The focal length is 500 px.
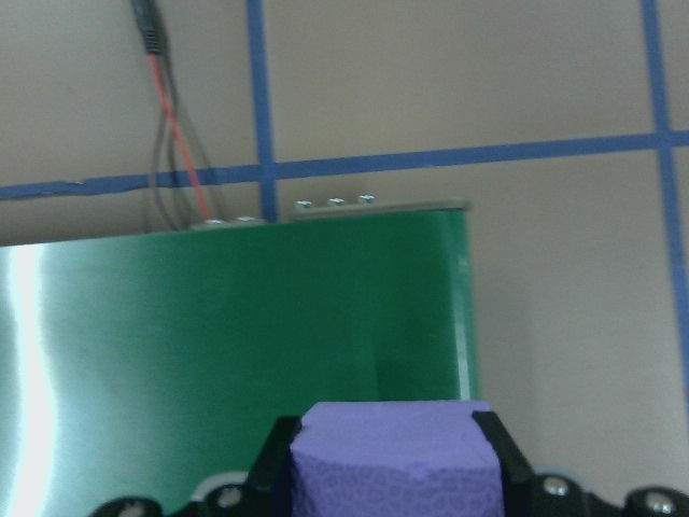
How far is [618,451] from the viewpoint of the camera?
0.942 feet

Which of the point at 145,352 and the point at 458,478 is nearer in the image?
the point at 458,478

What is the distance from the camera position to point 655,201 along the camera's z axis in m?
0.294

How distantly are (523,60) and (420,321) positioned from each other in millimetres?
181

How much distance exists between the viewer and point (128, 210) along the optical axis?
0.290m

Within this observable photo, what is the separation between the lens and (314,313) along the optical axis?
0.220 m

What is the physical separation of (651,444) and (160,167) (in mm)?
329

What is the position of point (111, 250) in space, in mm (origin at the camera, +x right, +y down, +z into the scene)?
(-106, -3, 221)

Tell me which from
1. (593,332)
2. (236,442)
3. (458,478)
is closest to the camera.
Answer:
(458,478)

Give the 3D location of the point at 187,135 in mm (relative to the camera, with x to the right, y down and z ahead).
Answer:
(-95, -72, 293)

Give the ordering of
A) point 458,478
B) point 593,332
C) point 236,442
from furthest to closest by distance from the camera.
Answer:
point 593,332
point 236,442
point 458,478

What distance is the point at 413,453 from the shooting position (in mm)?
125

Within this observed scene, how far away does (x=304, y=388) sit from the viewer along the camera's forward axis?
219mm

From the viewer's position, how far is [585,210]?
29.4 cm

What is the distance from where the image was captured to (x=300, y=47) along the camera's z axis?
29.7 cm

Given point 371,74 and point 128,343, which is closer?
point 128,343

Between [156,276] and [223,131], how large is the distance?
0.110 metres

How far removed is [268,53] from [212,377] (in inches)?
7.53

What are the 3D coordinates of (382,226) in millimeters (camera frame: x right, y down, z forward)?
(15, -14, 221)

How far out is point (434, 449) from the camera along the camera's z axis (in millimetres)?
127

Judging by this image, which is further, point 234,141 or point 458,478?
point 234,141

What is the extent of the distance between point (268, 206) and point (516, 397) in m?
0.182
